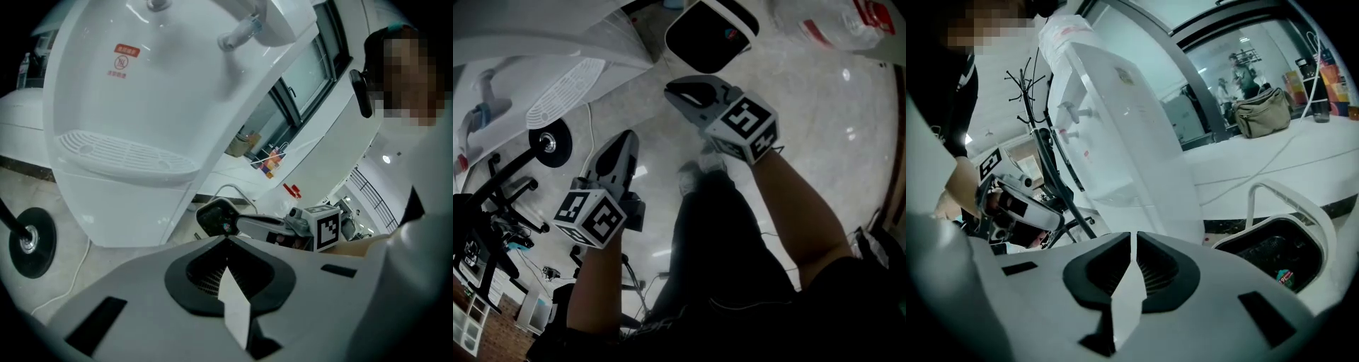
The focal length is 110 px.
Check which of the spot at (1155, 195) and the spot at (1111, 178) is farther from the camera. The spot at (1111, 178)
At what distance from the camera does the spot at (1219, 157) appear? 0.323 m
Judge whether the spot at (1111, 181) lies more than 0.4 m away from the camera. No
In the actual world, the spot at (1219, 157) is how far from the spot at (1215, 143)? 0.232 m
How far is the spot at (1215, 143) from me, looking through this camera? 0.479 m
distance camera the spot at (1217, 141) 0.471 m
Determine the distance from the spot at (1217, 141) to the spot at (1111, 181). 0.583 m
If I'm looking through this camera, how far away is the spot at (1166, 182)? 0.248 m
